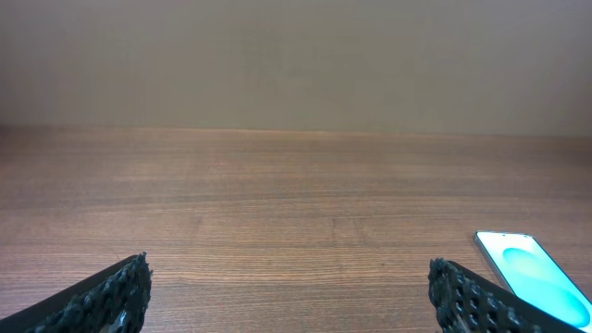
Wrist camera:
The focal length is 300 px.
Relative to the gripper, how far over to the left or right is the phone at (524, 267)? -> Probably 9.8 in to the right.
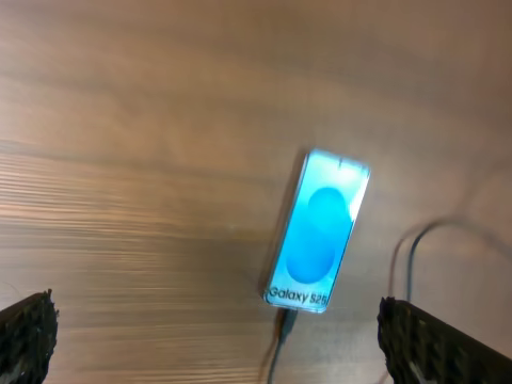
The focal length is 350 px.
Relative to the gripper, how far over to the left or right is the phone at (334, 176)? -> Probably 4.0 in to the right.
